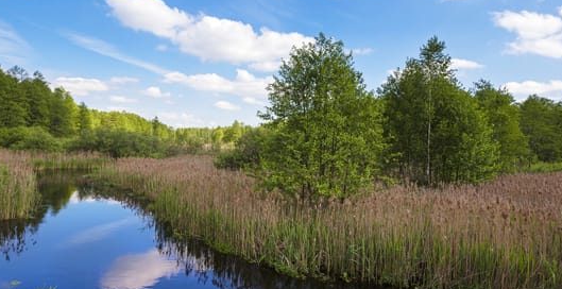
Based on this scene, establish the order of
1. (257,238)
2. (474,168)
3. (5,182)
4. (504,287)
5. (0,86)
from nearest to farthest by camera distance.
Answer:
(504,287) < (257,238) < (5,182) < (474,168) < (0,86)

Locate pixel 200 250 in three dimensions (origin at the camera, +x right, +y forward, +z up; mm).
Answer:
(-2238, 9040, -2916)

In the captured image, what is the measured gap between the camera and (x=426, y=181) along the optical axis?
1540 cm

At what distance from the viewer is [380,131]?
30.4ft

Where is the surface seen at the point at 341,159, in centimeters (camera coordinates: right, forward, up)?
(159, 875, -40)

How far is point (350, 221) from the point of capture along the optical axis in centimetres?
741

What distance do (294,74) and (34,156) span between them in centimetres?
2726

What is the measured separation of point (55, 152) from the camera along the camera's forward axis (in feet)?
97.9

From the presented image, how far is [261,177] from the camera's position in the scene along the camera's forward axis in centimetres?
942

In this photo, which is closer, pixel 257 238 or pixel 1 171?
pixel 257 238

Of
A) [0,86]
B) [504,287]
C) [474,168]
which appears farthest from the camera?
[0,86]

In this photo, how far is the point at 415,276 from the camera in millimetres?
6815

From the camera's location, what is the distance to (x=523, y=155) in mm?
27343

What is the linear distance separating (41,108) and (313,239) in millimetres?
53483

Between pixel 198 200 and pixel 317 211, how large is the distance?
13.9 feet

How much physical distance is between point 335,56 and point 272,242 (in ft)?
17.0

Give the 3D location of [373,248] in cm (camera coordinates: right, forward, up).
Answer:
(194, 705, -218)

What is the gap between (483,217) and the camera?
6984 millimetres

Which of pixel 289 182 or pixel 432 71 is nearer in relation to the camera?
pixel 289 182

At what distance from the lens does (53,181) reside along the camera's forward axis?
21.2 m

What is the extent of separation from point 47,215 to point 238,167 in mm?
10322

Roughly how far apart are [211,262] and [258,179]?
3006 mm

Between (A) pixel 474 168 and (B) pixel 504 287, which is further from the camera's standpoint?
(A) pixel 474 168
